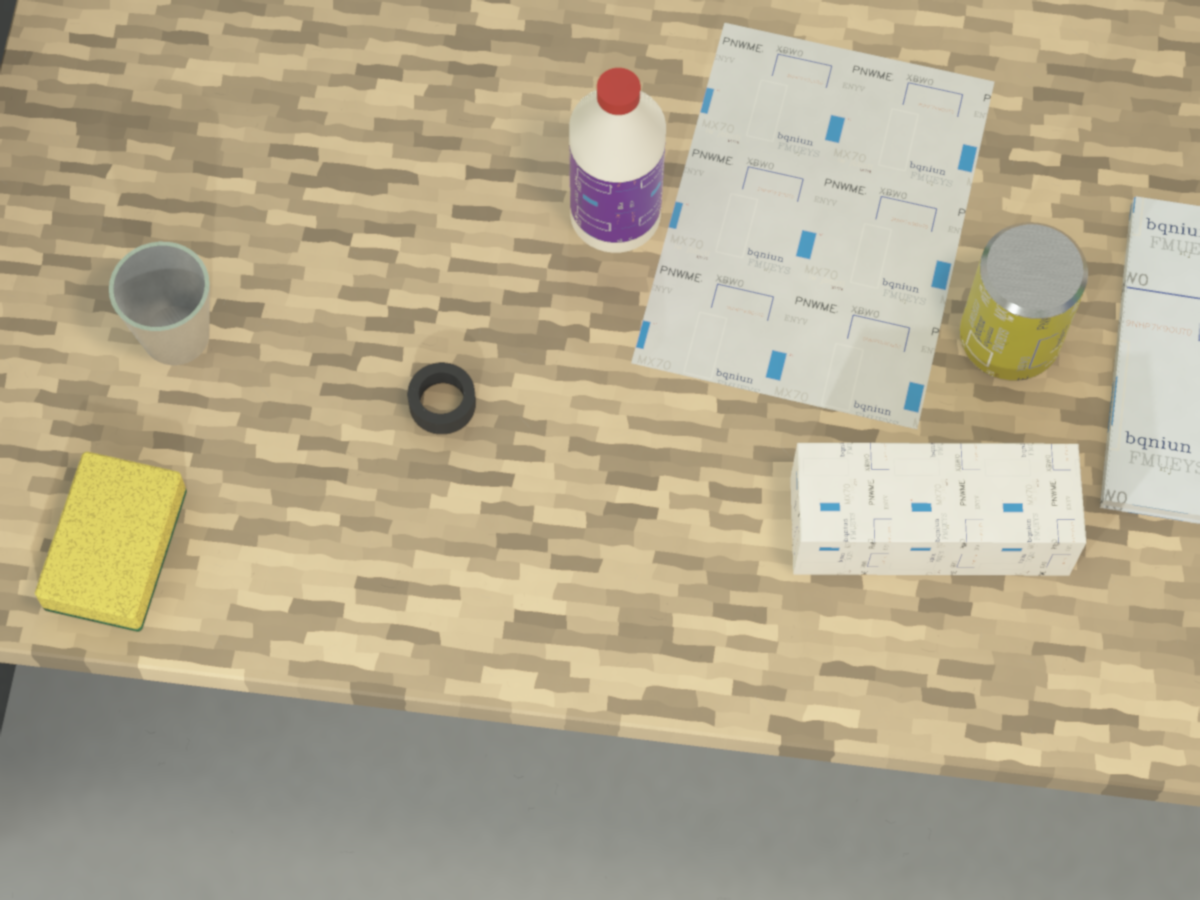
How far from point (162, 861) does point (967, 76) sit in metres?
1.020

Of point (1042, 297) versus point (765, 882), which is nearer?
point (1042, 297)

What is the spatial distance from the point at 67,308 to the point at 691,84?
0.494 metres

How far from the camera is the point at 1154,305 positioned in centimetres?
181.1

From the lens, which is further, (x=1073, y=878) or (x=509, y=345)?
(x=1073, y=878)

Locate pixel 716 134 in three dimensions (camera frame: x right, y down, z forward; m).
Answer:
(0.087, -0.237, 1.881)

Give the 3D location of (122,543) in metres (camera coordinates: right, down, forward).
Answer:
(-0.327, 0.064, 1.715)

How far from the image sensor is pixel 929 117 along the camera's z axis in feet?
6.194

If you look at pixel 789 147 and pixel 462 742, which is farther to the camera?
pixel 462 742

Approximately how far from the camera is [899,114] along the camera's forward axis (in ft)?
6.197

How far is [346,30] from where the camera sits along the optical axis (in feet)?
6.283

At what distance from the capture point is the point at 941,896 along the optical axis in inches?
89.73

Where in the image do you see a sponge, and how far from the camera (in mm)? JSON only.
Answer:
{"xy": [111, 541], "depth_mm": 1715}

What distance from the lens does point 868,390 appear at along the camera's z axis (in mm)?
1799

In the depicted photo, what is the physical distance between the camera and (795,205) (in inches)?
73.13

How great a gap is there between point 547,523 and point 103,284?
0.375m

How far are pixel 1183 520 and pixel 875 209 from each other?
32.2 centimetres

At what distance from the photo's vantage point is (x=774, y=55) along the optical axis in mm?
1909
